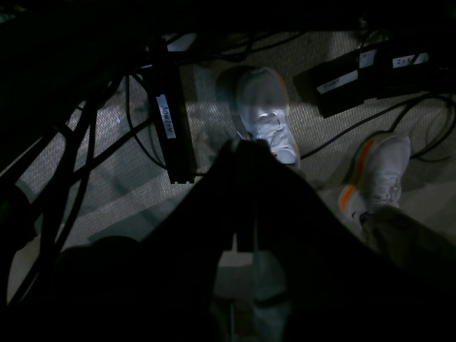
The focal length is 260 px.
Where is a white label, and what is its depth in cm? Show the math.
Pixel: (348, 77)
Edges: (317, 91), (358, 73)
Apparent size = sqrt((358 - 317)^2 + (91 - 73)^2) = 45 px
True size ≈ 8.7 cm
Distance from the camera = focal length * true size / apparent size = 260 * 8.7 / 45 = 50.3 cm
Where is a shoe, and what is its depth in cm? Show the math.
Pixel: (384, 145)
Edges: (349, 171), (400, 182)
Apparent size = sqrt((400 - 349)^2 + (182 - 171)^2) = 52 px
True size ≈ 12.5 cm
Distance from the camera = focal length * true size / apparent size = 260 * 12.5 / 52 = 62.5 cm
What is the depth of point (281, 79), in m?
0.539
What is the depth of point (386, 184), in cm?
61.7
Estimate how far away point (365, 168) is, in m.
0.639
